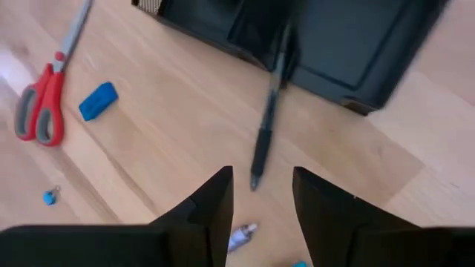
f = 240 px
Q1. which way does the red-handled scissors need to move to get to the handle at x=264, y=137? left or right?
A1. right

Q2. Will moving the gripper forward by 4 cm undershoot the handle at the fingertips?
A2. yes

